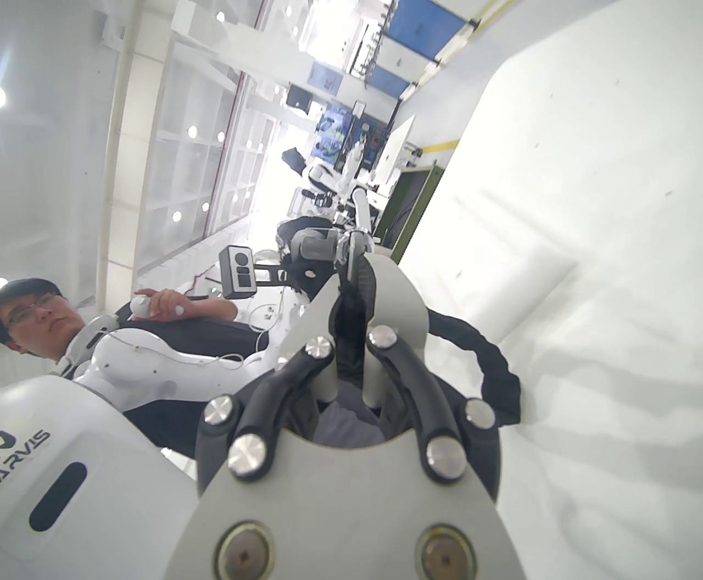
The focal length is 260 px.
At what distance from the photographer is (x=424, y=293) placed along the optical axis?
0.455 m

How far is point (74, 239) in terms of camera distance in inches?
154.33

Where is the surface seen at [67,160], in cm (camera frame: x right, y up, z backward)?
(-410.0, 171.5, -348.4)

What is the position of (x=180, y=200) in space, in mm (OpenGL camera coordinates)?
(-3609, 1662, -5499)

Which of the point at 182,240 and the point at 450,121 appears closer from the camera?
the point at 450,121

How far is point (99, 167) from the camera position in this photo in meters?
3.972

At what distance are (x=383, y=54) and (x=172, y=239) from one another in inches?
222.63

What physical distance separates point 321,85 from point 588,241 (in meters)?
6.356

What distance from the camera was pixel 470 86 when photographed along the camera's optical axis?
2.814 m

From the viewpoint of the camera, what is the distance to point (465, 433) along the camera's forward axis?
0.066 metres

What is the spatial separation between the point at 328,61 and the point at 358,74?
689 mm

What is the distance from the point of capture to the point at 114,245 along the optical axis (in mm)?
4406

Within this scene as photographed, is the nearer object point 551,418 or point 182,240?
point 551,418

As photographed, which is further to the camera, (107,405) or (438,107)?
(438,107)

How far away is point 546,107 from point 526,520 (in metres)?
0.481

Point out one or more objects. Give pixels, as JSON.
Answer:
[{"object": "black lock", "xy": [486, 359]}]

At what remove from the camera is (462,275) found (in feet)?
1.250

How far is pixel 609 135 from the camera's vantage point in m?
0.245
